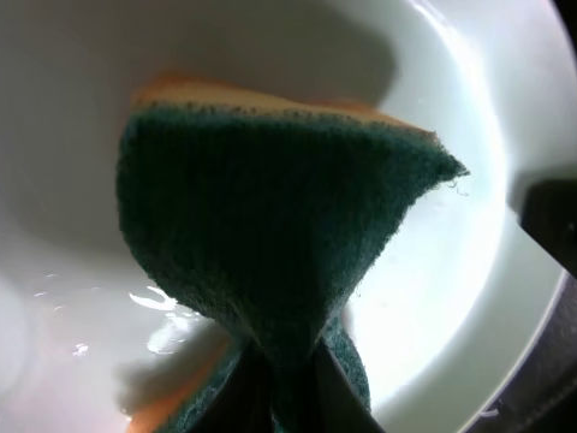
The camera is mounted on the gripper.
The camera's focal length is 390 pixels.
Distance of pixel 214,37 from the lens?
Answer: Seen from the camera, pixel 214,37 lies at a depth of 8.8 centimetres.
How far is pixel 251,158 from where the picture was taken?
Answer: Relative to the camera, pixel 251,158 sits at a depth of 7.5 centimetres.
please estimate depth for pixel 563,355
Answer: From the lens, pixel 563,355 is about 18.3 centimetres away.
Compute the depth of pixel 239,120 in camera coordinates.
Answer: In camera coordinates, pixel 239,120 has a depth of 7.5 centimetres.
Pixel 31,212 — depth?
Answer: Relative to the camera, pixel 31,212 sits at a depth of 9.0 centimetres.
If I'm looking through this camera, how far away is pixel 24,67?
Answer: Pixel 24,67 lies at roughly 7.9 centimetres from the camera.
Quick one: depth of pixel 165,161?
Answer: The distance between the camera and pixel 165,161 comes out to 8.1 centimetres.
